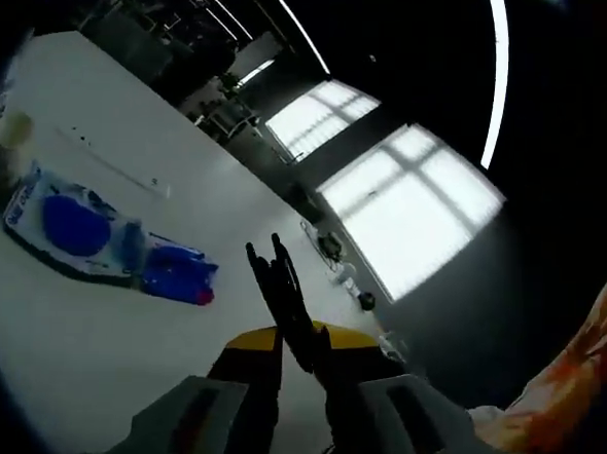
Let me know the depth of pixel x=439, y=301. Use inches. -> Roughly 66.4 in.
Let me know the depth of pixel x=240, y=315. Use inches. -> Roughly 14.4 in.
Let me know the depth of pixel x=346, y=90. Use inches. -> Roughly 138.4 in.
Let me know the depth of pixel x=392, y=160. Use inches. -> Roughly 101.2 in.
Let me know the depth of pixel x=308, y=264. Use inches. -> Roughly 38.1 in.
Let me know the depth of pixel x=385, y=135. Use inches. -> Roughly 107.3 in.
